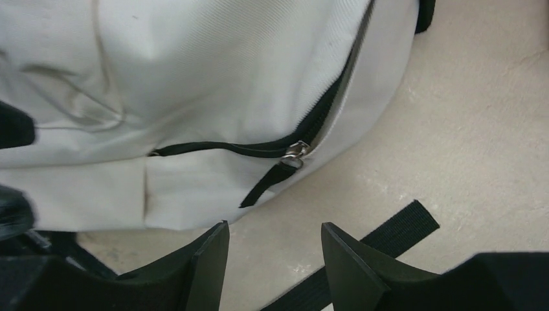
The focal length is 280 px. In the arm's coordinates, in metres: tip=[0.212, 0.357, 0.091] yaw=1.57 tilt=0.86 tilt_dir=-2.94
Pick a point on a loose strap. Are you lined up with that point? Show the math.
Loose strap: pixel (403, 230)
Spot straight below the gripper: (296, 215)
Offset right in the picture ≈ 0.078 m
Offset up in the picture ≈ -0.011 m
Picture right, in the arm's axes = (cos(yaw), sin(yaw)) = (cos(1.57), sin(1.57)) = (0.001, 1.000)
Picture up, in the arm's axes = (-sin(yaw), cos(yaw)) = (-1.000, 0.001)
Move = offset right · picture right + offset up · picture up = 0.078 · (0.001, 1.000) + (-0.011) · (-1.000, 0.001) = (0.011, 0.078) m
New position = tip + move = (0.212, 0.357) + (0.011, 0.078) = (0.223, 0.435) m
Length of the move = √(0.011² + 0.078²) = 0.079 m
Lined up (within 0.02 m)? 0.079 ≥ 0.02, so no
